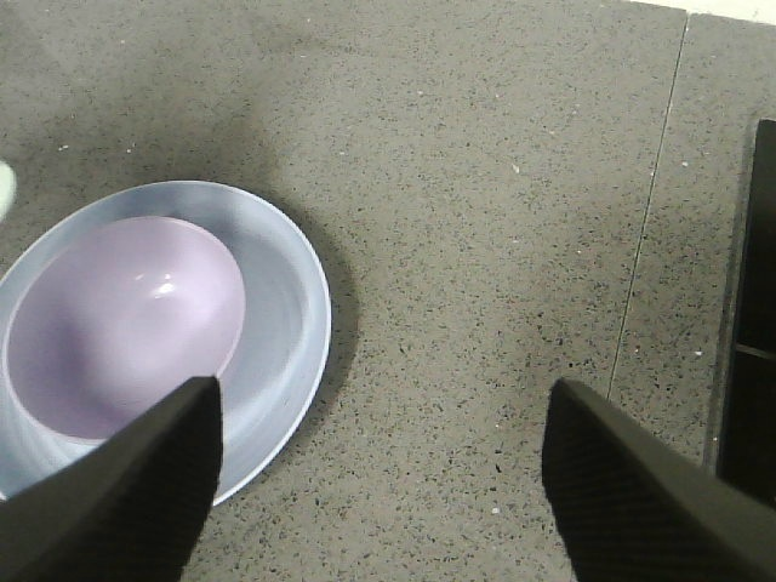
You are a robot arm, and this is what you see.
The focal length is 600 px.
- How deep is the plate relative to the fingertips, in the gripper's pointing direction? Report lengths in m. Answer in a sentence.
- The fingertips would draw even with the plate after a forward move of 0.207 m.
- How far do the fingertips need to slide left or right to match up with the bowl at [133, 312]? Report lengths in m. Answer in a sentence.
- The lateral offset of the bowl at [133, 312] from the gripper fingertips is 0.163 m to the left.
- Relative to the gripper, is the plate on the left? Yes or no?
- Yes
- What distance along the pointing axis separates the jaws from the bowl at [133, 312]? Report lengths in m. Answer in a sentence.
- Depth-wise, along the approach, the bowl at [133, 312] lies in front of the fingers by 0.257 m.
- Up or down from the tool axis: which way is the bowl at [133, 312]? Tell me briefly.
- It's down.
